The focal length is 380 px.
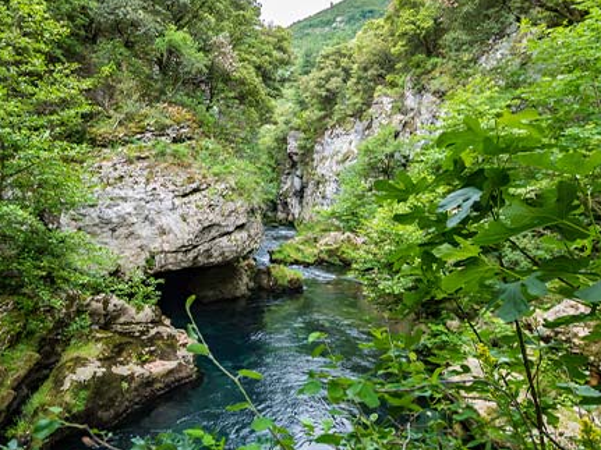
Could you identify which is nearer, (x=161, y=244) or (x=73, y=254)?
(x=73, y=254)

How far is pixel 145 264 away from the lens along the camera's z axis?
8.92 metres

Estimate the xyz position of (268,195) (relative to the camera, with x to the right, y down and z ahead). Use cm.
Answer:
(-119, -99, 1282)

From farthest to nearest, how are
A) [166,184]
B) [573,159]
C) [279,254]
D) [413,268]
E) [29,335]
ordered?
[279,254] > [166,184] > [29,335] > [413,268] > [573,159]

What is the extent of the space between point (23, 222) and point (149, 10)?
9.55m

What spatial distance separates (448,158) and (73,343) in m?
6.68

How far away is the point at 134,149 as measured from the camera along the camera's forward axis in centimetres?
1005

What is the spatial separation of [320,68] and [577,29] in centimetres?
2371

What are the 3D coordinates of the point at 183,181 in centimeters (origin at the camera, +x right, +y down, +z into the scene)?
(-322, -117, 997)

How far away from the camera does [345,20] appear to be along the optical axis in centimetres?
7412

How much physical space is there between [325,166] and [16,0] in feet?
67.1

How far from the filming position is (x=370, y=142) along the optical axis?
15383mm

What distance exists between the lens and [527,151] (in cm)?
86

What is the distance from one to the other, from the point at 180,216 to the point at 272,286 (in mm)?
4886

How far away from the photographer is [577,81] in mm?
4127

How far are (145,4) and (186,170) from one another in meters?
5.97

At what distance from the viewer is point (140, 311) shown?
7004mm

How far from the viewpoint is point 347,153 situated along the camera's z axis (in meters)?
22.4

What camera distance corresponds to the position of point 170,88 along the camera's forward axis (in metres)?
13.1

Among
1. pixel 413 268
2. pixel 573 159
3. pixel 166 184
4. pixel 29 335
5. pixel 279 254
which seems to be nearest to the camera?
pixel 573 159

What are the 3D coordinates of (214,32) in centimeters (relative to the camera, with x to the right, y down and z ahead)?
(-337, -729, 1411)

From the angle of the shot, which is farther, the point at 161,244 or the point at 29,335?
the point at 161,244
